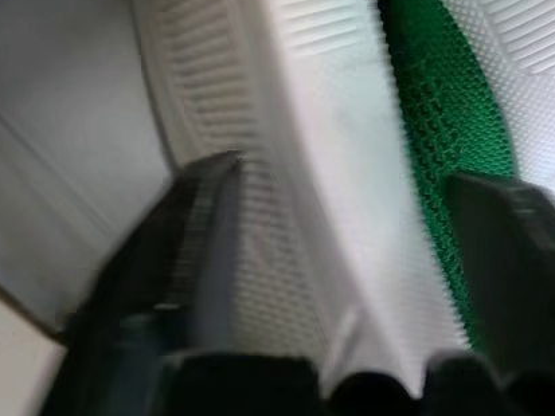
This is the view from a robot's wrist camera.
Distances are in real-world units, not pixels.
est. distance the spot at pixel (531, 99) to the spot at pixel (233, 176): 2.4 inches.
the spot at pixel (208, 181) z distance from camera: 3.7 inches.
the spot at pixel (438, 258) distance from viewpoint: 4.1 inches.
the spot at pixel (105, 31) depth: 4.4 inches.
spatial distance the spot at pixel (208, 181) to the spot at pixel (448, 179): 1.8 inches.
